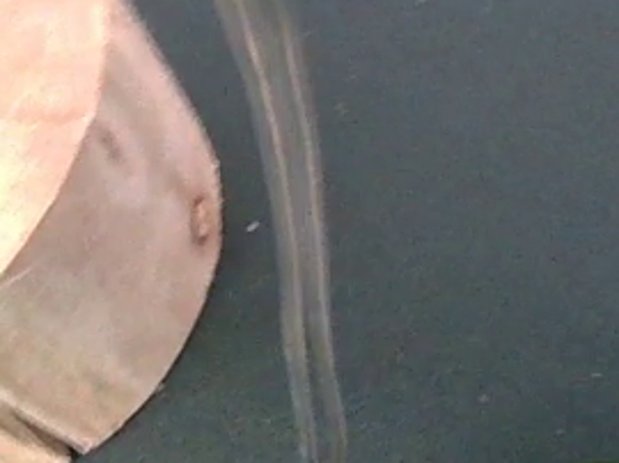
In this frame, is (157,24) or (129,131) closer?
(129,131)

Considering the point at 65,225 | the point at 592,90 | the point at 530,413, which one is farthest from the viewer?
the point at 592,90

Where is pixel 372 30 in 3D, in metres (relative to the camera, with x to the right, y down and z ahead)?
(0.012, -0.038, 0.171)

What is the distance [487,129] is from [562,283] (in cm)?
3.1

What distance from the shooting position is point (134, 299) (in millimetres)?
132

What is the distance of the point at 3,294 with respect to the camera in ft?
0.356

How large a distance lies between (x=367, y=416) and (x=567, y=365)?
3.2 cm

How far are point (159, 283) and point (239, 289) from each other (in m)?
0.020

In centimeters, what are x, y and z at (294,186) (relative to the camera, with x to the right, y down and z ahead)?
(-0.3, -0.8, 16.0)

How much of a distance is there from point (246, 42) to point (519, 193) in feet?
0.204

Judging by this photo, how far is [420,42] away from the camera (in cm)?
16.8

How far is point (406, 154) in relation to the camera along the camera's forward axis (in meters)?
0.158

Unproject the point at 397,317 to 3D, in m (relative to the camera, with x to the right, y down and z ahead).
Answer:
(0.014, 0.014, 0.146)

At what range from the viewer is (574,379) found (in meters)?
0.135

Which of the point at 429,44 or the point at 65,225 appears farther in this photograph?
the point at 429,44

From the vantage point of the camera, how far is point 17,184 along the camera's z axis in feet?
0.365

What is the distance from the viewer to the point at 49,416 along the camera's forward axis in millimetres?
130

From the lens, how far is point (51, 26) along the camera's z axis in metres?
0.121

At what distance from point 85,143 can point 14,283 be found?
0.064 feet

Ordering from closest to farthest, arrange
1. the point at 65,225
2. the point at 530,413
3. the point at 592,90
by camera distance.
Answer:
the point at 65,225 → the point at 530,413 → the point at 592,90

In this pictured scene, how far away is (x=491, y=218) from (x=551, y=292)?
0.016 metres

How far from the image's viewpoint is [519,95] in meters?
0.158

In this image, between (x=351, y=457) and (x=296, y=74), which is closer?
(x=351, y=457)
